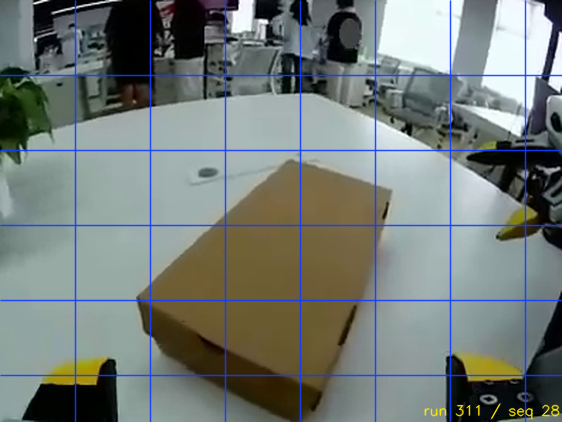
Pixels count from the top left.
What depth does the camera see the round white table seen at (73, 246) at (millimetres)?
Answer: 369 mm
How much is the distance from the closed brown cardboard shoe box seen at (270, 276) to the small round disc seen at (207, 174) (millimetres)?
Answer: 375 mm
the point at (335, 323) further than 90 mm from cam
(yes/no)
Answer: yes
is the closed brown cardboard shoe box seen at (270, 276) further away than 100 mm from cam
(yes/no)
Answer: yes
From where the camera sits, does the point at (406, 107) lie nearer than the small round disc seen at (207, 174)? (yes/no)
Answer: no
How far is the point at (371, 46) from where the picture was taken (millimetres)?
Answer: 5340 mm
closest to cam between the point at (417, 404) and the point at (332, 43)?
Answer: the point at (417, 404)
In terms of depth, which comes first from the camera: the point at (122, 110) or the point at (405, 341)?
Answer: the point at (405, 341)
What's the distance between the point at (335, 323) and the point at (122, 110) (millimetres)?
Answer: 2937 mm
